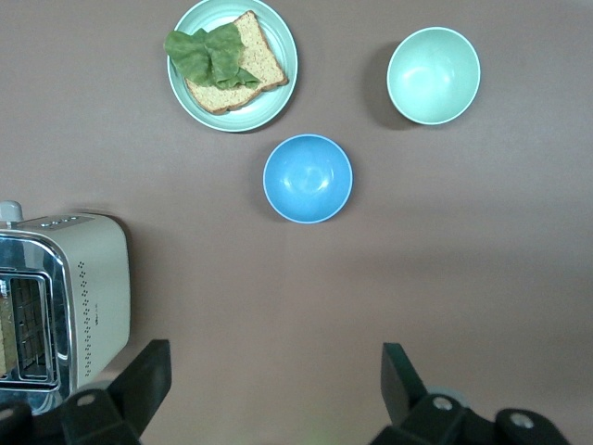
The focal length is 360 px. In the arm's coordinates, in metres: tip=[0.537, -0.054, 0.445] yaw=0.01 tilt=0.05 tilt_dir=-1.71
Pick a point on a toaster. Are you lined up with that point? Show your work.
Toaster: pixel (65, 297)
Where the gripper would land: (295, 226)
Gap right in the image ≈ -0.290 m
Gap up in the image ≈ -0.059 m
Image right, in the arm's axes = (cos(yaw), sin(yaw)) = (cos(0.01), sin(0.01)) = (1.000, 0.010)
Image up, in the arm's axes = (-sin(yaw), cos(yaw)) = (-0.010, 1.000)
Move = gap right × image right + gap up × image up = -0.290 × (1.000, 0.010) + (-0.059) × (-0.010, 1.000) = (-0.289, -0.062) m
New position = tip + move = (0.537, -0.054) + (-0.289, -0.062) = (0.248, -0.116) m
Length of the move = √((-0.289)² + (-0.062)²) = 0.296 m
Lined up (within 0.02 m)? 0.296 ≥ 0.02, so no
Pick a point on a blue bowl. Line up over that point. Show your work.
Blue bowl: pixel (308, 179)
Where the gripper would land: (295, 226)
Gap right in the image ≈ 0.023 m
Gap up in the image ≈ 0.080 m
Image right, in the arm's axes = (cos(yaw), sin(yaw)) = (cos(0.01), sin(0.01)) = (1.000, 0.010)
Image up, in the arm's axes = (-sin(yaw), cos(yaw)) = (-0.010, 1.000)
Move = gap right × image right + gap up × image up = 0.023 × (1.000, 0.010) + 0.080 × (-0.010, 1.000) = (0.022, 0.080) m
New position = tip + move = (0.537, -0.054) + (0.022, 0.080) = (0.559, 0.026) m
Length of the move = √(0.022² + 0.080²) = 0.083 m
Lined up before moving (within 0.02 m)? 0.083 ≥ 0.02, so no
